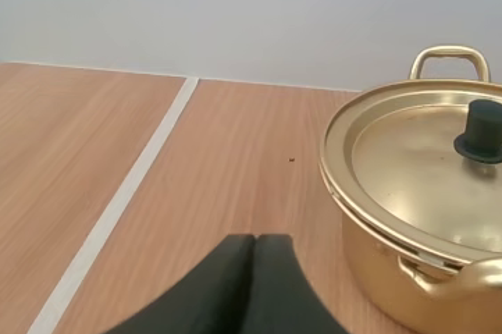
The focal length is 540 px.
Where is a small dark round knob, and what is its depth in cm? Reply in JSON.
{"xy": [480, 144], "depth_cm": 27.3}
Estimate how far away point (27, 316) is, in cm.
26.7
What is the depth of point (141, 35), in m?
0.49
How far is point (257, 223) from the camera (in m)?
0.34
